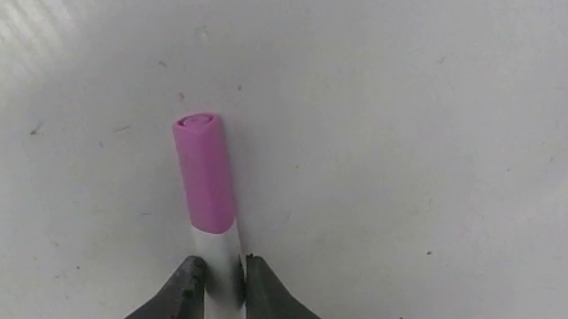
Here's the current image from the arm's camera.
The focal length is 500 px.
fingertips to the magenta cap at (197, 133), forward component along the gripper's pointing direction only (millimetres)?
roughly 14 millimetres
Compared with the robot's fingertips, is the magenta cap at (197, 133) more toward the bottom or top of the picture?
top
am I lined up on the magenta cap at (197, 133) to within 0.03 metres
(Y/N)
N
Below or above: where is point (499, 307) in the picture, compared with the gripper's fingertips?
below
